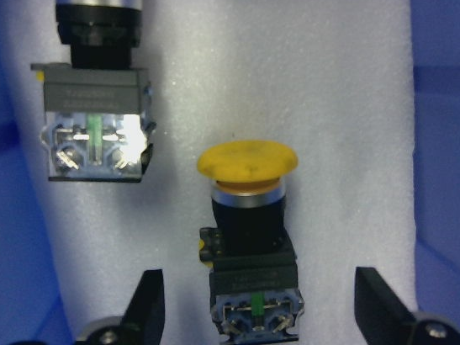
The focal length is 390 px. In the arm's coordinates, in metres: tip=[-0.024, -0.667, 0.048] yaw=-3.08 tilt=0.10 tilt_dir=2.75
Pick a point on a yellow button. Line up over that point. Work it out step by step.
Yellow button: at (249, 228)
Spot straight below the gripper: (257, 284)
Error right in the picture ≈ -0.004 m
Error up in the picture ≈ 0.025 m
Picture right, in the arm's axes = (cos(yaw), sin(yaw)) = (cos(-3.08), sin(-3.08)) = (-0.998, -0.062)
Picture up, in the arm's axes = (-sin(yaw), cos(yaw)) = (0.062, -0.998)
Move = error right × picture right + error up × picture up = -0.004 × (-0.998, -0.062) + 0.025 × (0.062, -0.998) = (0.006, -0.025) m
Target = tip + move = (-0.024, -0.667) + (0.006, -0.025) = (-0.018, -0.692) m
Length of the move = √(0.006² + (-0.025)²) = 0.026 m
Already lined up (within 0.02 m)? 0.026 ≥ 0.02, so no
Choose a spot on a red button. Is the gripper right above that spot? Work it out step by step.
Red button: at (97, 67)
Spot straight below the gripper: (257, 284)
Error right in the picture ≈ -0.057 m
Error up in the picture ≈ 0.089 m
Picture right, in the arm's axes = (cos(yaw), sin(yaw)) = (cos(-3.08), sin(-3.08)) = (-0.998, -0.062)
Picture up, in the arm's axes = (-sin(yaw), cos(yaw)) = (0.062, -0.998)
Move = error right × picture right + error up × picture up = -0.057 × (-0.998, -0.062) + 0.089 × (0.062, -0.998) = (0.062, -0.085) m
Target = tip + move = (-0.024, -0.667) + (0.062, -0.085) = (0.038, -0.752) m
Length of the move = √(0.062² + (-0.085)²) = 0.105 m
Lined up (within 0.02 m)? 0.105 ≥ 0.02, so no
